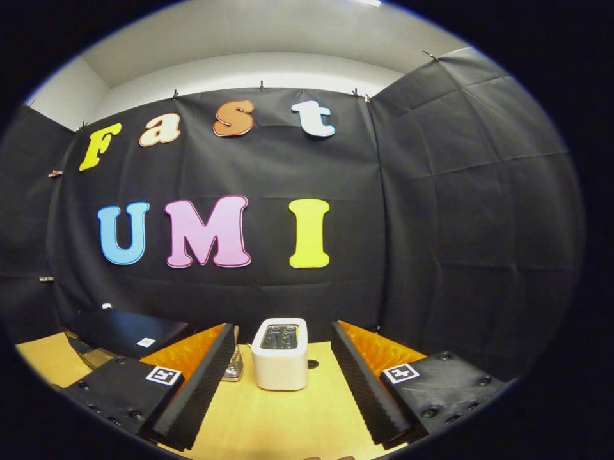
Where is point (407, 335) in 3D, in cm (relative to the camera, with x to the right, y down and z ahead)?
(48.6, 54.7, 77.7)

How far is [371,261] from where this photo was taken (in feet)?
3.02

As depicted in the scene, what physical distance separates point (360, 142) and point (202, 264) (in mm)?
991

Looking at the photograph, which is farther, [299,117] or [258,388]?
[299,117]

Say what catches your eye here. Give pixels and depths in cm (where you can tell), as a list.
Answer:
- toaster oven (126, 332): 29.4 cm
- white toaster (280, 354): 35.9 cm
- desk (267, 421)

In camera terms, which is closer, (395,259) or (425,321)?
(425,321)

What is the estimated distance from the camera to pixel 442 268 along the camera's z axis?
2.263 ft

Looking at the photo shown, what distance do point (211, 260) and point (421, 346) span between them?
3.337 feet

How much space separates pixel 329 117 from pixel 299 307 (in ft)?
3.51

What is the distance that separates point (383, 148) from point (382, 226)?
46.4 cm

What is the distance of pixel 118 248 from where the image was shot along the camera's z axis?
0.66m

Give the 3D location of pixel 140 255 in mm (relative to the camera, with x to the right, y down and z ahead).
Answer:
(-716, 122, 692)

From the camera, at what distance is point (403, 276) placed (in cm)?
86.2

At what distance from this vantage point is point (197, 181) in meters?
0.78

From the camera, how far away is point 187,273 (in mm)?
738

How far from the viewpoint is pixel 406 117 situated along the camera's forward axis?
2.603 ft

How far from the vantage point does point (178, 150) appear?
0.76m
